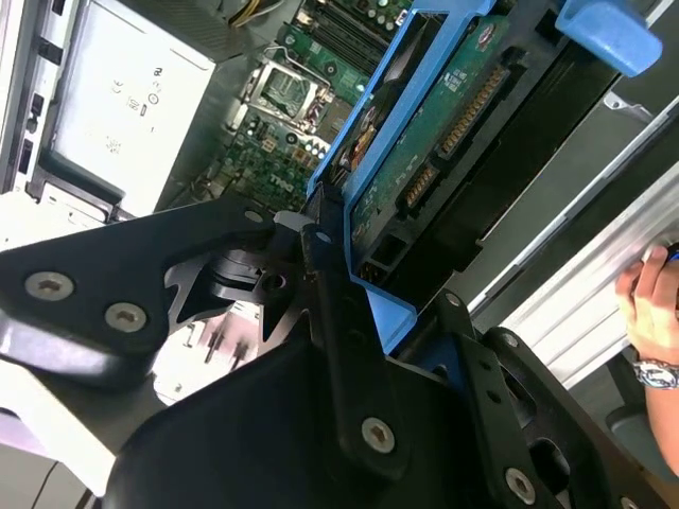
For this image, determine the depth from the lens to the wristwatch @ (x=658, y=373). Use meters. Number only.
0.509
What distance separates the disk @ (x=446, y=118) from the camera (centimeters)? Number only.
11.5
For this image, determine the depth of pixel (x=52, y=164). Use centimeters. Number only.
28.9
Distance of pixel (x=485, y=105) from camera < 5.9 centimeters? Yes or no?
No.
